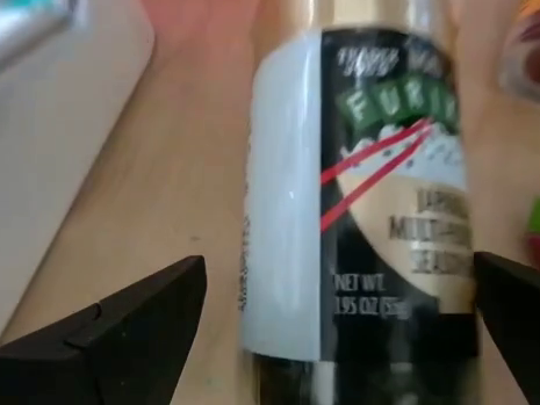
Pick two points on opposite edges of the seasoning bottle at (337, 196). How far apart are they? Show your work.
Physical size ≈ 5.0 cm
Endpoints: (246, 196), (466, 196)
Size in the image = 466 - 246 = 220 px
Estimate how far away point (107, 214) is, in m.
0.140
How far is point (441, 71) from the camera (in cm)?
8.8
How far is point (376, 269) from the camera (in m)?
0.070
